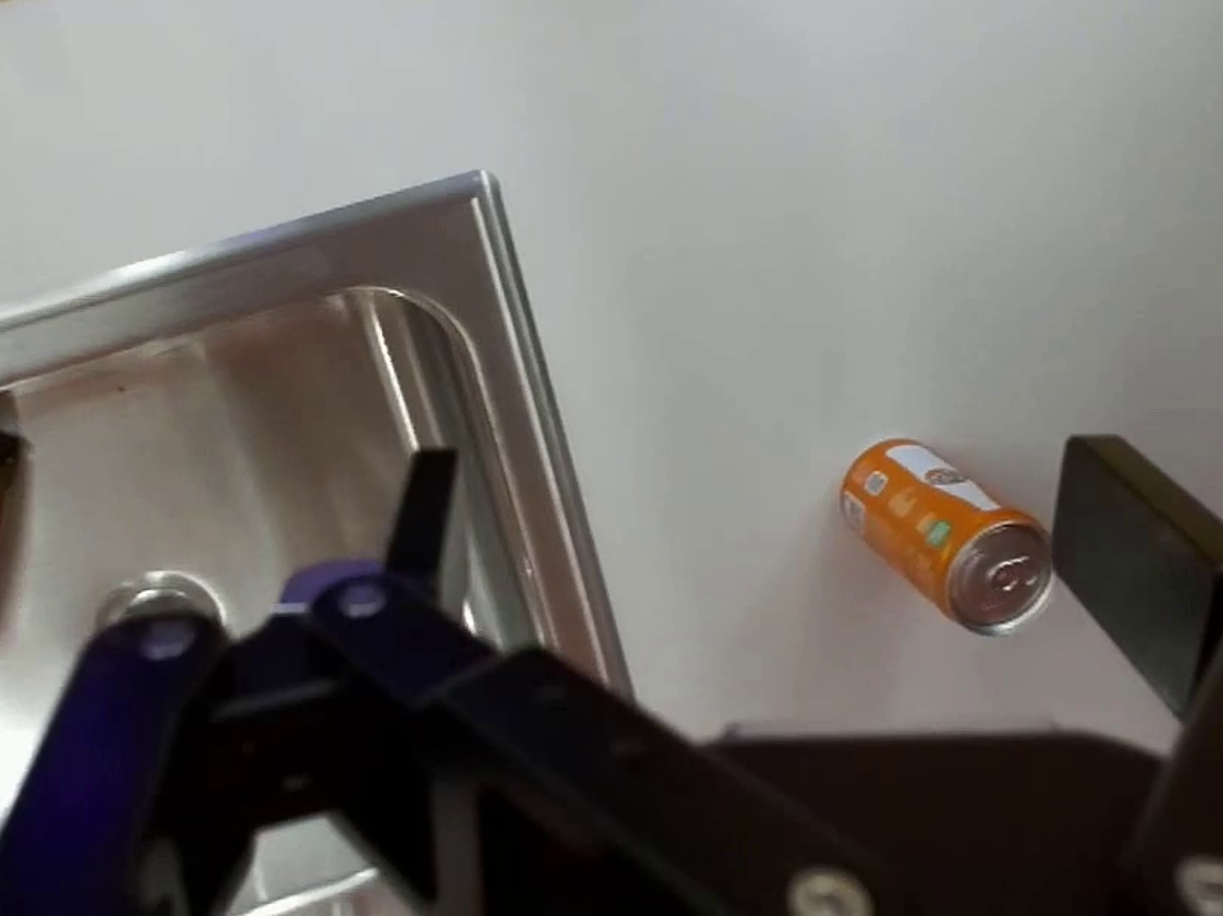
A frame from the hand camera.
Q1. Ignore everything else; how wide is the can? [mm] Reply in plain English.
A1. My estimate is 54 mm.

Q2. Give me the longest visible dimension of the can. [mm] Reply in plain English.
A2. My estimate is 108 mm.

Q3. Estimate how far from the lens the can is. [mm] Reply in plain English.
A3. Its depth is about 488 mm.

